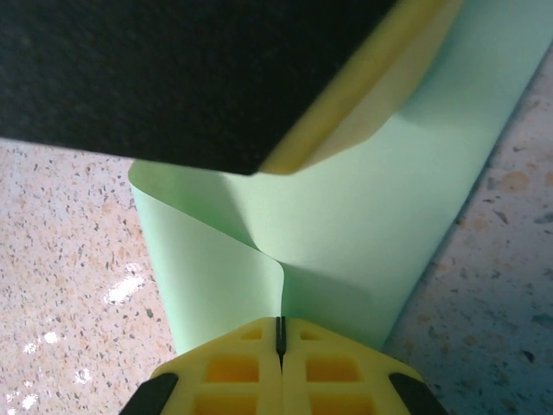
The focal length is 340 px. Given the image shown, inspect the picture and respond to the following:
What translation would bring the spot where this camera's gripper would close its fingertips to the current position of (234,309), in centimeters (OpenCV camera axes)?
(-1.5, -0.3, 1.4)

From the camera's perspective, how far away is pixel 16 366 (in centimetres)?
19.3

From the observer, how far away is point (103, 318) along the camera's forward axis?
0.15 metres

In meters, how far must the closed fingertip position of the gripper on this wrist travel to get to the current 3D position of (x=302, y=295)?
0.01

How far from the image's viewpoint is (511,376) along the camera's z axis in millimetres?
71

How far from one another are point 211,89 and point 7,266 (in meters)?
0.22

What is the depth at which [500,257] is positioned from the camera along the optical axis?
0.07 metres

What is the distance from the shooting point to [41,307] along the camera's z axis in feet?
0.57

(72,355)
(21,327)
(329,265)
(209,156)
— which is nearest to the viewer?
(209,156)

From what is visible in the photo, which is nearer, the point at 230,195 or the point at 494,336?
the point at 494,336

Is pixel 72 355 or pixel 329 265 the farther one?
pixel 72 355

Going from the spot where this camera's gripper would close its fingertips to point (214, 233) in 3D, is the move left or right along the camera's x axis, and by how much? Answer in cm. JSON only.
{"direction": "left", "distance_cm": 2.2}

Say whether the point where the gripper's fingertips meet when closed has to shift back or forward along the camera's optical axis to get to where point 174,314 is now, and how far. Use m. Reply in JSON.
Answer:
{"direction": "forward", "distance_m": 0.027}

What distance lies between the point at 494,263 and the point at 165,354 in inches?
4.44

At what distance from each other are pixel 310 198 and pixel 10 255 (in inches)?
7.53

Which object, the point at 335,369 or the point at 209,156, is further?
the point at 335,369

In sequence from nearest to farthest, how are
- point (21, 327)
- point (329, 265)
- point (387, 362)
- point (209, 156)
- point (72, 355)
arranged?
point (209, 156)
point (387, 362)
point (329, 265)
point (72, 355)
point (21, 327)

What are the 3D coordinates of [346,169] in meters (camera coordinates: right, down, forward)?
(0.017, -0.011, 0.085)

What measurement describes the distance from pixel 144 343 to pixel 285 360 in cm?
8.8

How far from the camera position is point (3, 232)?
0.19 metres

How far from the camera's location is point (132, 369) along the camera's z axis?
0.14 m

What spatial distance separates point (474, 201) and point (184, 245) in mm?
87

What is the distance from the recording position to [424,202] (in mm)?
77

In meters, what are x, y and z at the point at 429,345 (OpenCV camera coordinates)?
(0.035, 0.032, 0.079)

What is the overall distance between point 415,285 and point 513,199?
28 millimetres

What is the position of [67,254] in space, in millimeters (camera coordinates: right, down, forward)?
(-100, 21, 159)

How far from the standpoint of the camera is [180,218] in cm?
11.5
